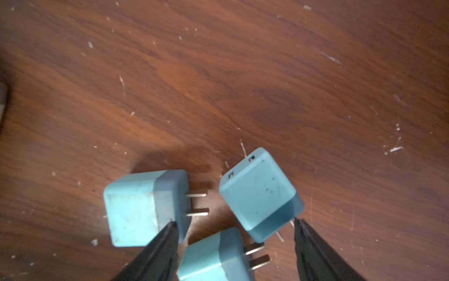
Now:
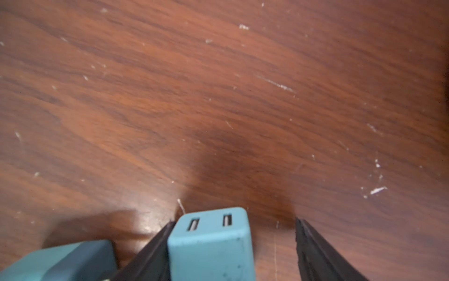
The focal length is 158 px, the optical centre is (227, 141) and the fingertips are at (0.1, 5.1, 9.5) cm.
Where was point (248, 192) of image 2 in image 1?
[296, 142]
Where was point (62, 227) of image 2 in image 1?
[148, 159]
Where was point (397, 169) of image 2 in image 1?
[413, 133]
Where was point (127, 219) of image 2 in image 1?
[200, 156]
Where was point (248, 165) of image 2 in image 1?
[298, 119]
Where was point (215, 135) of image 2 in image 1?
[275, 93]
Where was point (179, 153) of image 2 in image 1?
[246, 105]
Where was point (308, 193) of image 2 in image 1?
[343, 146]
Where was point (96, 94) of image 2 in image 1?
[187, 51]
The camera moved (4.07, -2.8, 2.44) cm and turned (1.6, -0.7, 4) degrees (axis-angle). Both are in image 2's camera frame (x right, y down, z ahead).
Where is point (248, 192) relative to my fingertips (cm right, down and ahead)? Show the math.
In image 1: (296, 142)
Lens distortion: small
Without the rotation = (296, 142) rotated by (-1.6, 0.7, -4) degrees = (298, 142)
Parallax in x = 298 - 248 = 50 px
Pixels from centre = 298 - 227 = 71 px
Depth = (focal length × move right - pixels from centre × move ahead) / parallax = (158 × 4.07 - 71 × 2.44) / 50 = (643.06 - 173.24) / 50 = 469.82 / 50 = 9.4 cm
Right of the camera ≈ 1.3 cm
Down from the camera ≈ 2.8 cm
From the fingertips = (right, down, depth) - fingertips = (1.3, 2.8, 9.4) - (0.1, 5.1, 9.5) = (1.2, -2.3, -0.1) cm
Between the fingers? no
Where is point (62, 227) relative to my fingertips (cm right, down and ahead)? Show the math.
In image 1: (148, 159)
Lens distortion: small
Without the rotation = (148, 159) rotated by (-1.6, 0.7, -4) degrees = (152, 169)
Parallax in x = 152 - 62 = 90 px
Pixels from centre = 152 - 227 = -75 px
Depth = (focal length × move right - pixels from centre × move ahead) / parallax = (158 × 4.07 - (-75) × 2.44) / 90 = (643.06 - (-183)) / 90 = 826.06 / 90 = 9.2 cm
Right of the camera ≈ -9.6 cm
Down from the camera ≈ 4.7 cm
From the fingertips = (right, down, depth) - fingertips = (-9.6, 4.7, 9.2) - (0.1, 5.1, 9.5) = (-9.7, -0.4, -0.3) cm
Between the fingers? no
